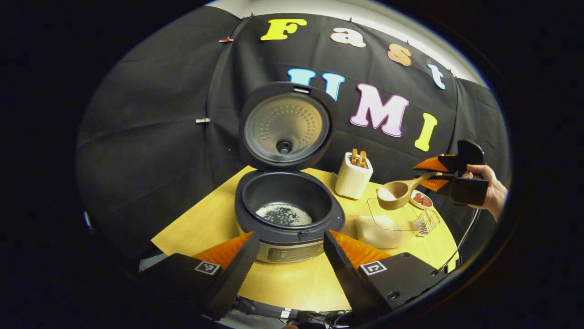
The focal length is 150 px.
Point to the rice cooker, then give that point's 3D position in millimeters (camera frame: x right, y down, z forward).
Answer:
(288, 214), at (-8, 151, 390)

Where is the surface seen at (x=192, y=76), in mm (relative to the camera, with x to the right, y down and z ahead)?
(-563, -590, 515)

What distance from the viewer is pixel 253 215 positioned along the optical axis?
0.775 feet

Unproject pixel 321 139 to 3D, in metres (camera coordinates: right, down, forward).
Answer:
(0.082, -0.085, 0.377)

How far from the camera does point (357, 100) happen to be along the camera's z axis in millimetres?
700

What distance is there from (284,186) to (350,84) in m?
0.751

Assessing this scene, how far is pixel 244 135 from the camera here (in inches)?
12.49

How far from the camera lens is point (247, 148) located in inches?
13.28

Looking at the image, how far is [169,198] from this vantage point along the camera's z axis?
0.608 m

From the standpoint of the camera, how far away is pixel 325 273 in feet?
0.855

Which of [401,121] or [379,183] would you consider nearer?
[401,121]

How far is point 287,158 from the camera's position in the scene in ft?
1.301

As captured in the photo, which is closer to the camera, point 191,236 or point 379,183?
point 191,236

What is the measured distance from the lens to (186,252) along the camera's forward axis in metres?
0.231

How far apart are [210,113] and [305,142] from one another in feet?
2.512

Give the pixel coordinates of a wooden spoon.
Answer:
(396, 193)

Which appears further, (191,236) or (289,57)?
(289,57)

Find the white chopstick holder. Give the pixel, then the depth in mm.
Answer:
[353,176], 557 mm

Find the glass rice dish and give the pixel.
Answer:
(388,224)

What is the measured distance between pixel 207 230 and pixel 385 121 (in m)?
1.031

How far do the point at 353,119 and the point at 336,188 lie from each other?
1.540 ft
